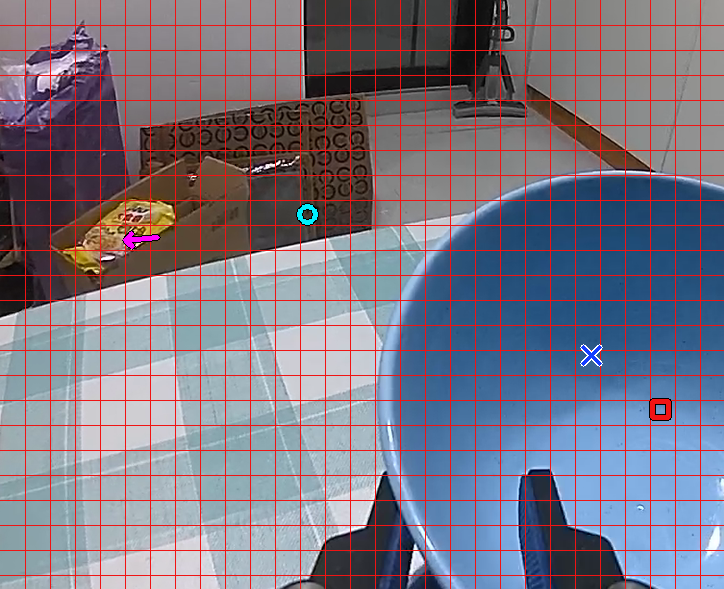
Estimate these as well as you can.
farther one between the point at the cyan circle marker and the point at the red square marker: the point at the cyan circle marker
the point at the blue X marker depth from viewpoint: 7.0 in
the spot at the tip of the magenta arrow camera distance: 32.5 in
